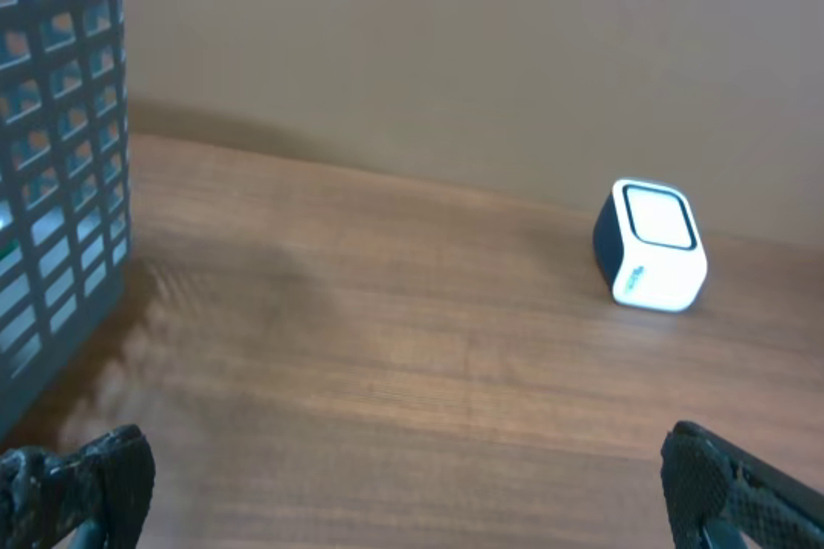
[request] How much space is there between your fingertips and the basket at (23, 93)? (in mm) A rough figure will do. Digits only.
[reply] 261
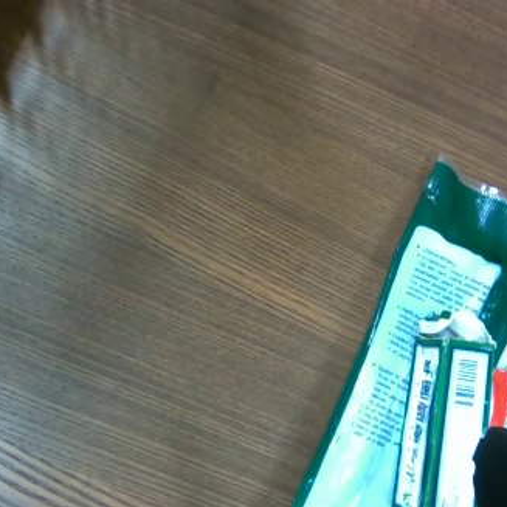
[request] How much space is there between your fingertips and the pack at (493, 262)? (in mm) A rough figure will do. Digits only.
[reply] 239
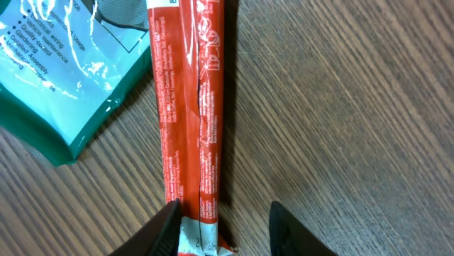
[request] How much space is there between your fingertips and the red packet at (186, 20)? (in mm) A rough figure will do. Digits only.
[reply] 76
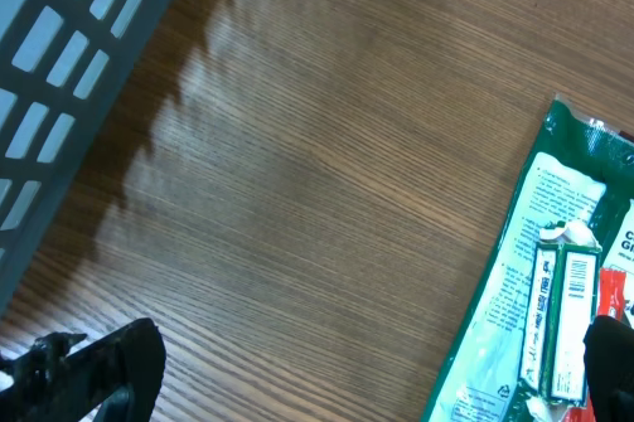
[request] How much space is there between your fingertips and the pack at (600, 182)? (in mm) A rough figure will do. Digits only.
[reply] 240
